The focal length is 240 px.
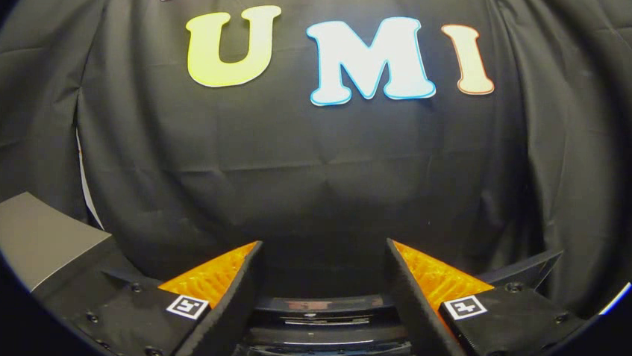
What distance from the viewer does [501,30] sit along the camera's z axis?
55.1cm

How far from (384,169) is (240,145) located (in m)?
0.383

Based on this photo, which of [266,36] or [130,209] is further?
[130,209]

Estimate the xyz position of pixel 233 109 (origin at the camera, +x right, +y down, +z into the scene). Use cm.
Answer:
(-22.6, -20.6, 60.7)

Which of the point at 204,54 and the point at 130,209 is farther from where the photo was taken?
the point at 130,209

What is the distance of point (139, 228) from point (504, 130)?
1277 millimetres

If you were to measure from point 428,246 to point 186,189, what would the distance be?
0.758 m

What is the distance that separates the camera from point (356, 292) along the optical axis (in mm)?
708

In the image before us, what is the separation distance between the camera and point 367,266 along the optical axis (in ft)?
2.228

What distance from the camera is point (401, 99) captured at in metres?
0.575

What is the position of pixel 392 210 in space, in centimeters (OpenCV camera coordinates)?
(20.2, 10.2, 63.1)

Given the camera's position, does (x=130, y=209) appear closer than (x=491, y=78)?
No

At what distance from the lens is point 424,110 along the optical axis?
58.2 centimetres

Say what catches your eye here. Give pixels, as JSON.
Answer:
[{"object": "washing machine", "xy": [325, 350]}, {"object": "grey flat-topped block", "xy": [45, 239]}]

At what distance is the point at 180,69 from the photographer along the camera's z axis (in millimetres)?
591

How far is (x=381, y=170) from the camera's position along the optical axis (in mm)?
609

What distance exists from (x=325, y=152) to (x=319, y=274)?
0.416 m

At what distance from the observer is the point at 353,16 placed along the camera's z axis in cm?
55.3
